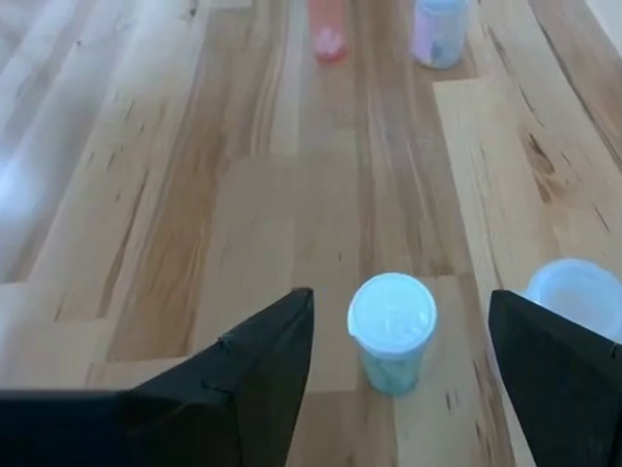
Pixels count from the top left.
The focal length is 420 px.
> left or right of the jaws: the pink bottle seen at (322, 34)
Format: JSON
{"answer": "left"}
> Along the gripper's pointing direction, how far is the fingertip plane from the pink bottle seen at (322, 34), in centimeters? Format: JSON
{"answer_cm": 22}
